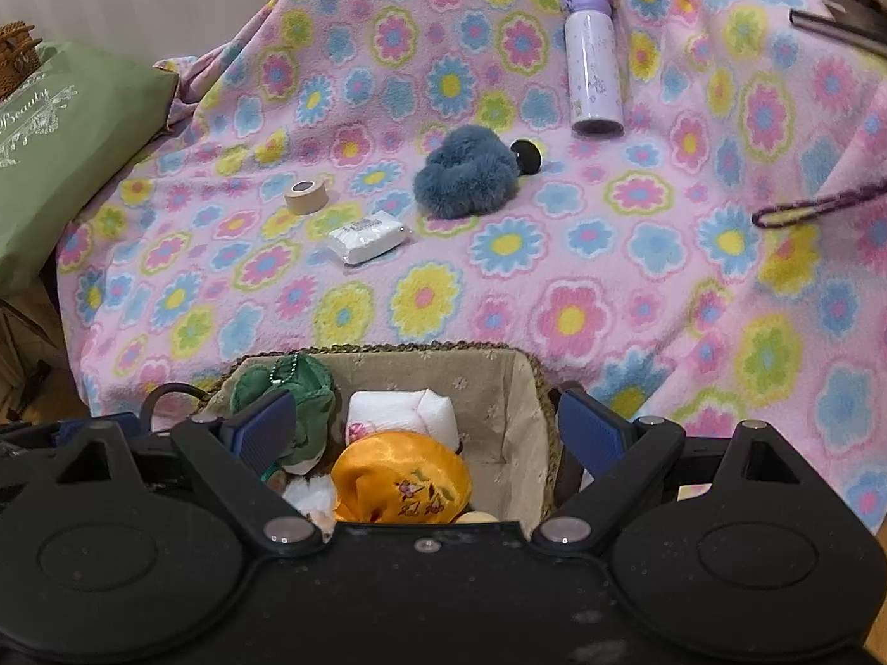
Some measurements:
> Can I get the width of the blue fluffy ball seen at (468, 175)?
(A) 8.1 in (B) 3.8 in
(B) 3.8 in
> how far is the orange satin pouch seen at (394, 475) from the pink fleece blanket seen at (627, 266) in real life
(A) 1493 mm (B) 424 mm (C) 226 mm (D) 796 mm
(C) 226 mm
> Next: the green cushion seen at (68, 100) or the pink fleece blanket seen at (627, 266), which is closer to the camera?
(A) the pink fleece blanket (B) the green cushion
(A) the pink fleece blanket
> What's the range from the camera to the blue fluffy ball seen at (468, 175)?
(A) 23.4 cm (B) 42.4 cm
(B) 42.4 cm
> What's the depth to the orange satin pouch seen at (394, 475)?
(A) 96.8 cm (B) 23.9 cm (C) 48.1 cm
(B) 23.9 cm
